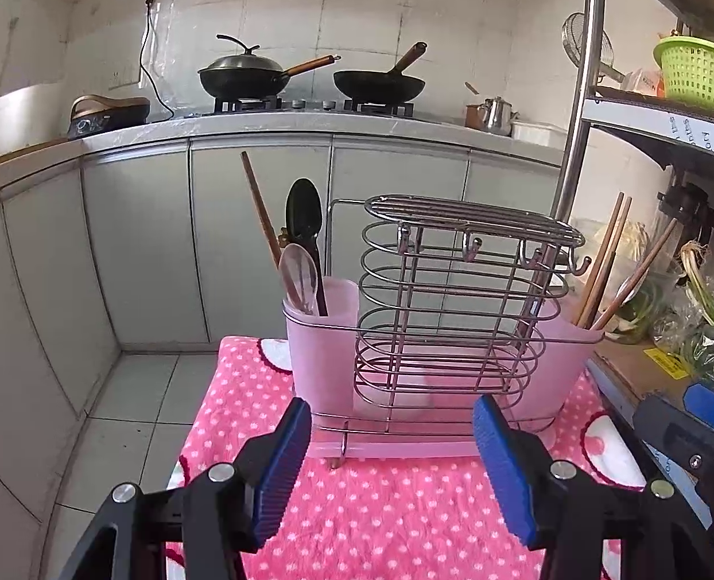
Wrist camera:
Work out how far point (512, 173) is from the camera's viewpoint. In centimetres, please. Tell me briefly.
Depth: 98.2 cm.
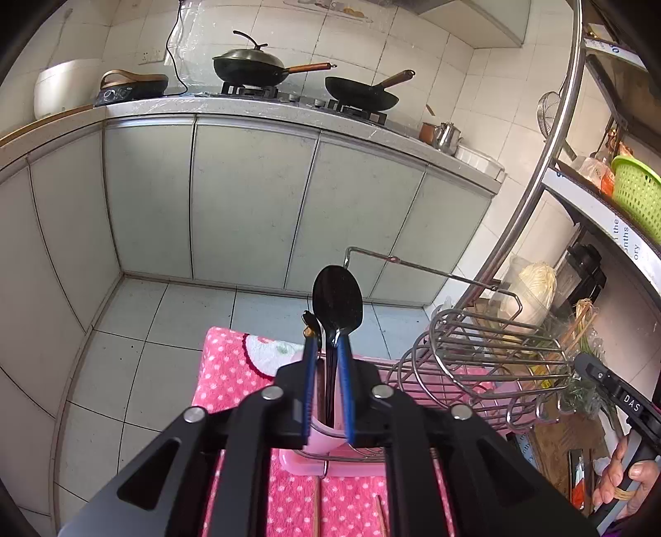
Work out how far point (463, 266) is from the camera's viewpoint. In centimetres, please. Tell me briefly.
Depth: 107.8 cm.
